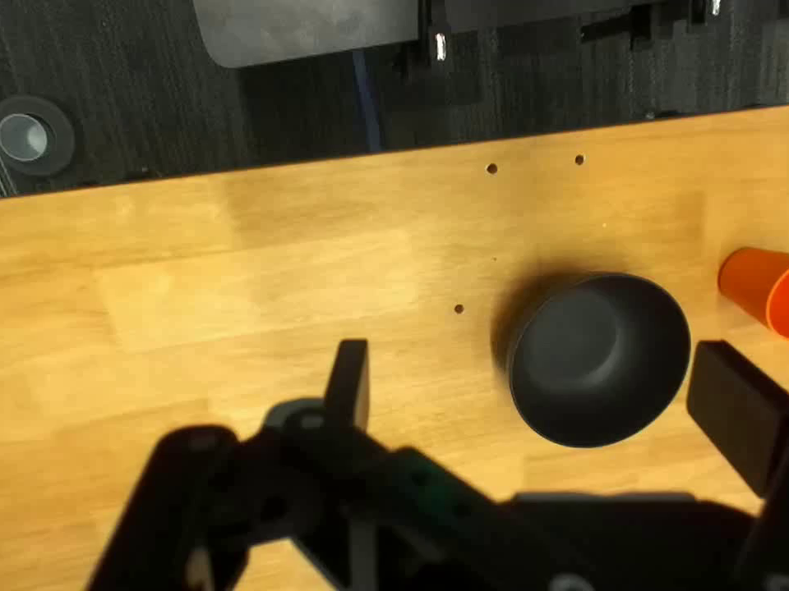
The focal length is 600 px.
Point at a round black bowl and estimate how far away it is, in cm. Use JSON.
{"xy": [599, 360], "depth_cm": 60.5}
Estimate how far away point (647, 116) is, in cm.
135.4
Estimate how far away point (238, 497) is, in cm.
10.6
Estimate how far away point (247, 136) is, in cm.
121.8
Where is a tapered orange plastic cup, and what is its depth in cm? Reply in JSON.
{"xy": [782, 294], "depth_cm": 59.7}
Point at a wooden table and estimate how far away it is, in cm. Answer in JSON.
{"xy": [140, 329], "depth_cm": 52.7}
